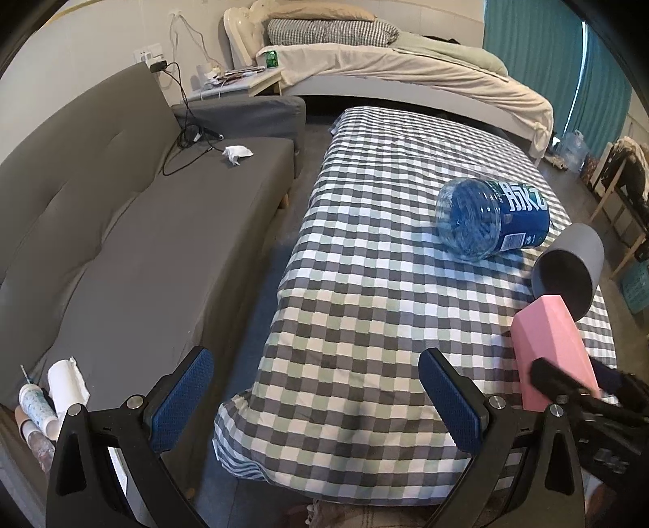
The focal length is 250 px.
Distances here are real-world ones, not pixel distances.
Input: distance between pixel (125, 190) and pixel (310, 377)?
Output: 836 millimetres
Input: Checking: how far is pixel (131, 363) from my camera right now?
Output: 360 millimetres
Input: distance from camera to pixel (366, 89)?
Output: 1145 millimetres
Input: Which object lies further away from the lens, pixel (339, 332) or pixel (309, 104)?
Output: Pixel (309, 104)
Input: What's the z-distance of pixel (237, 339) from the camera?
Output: 679 millimetres
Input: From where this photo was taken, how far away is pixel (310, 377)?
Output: 151 millimetres
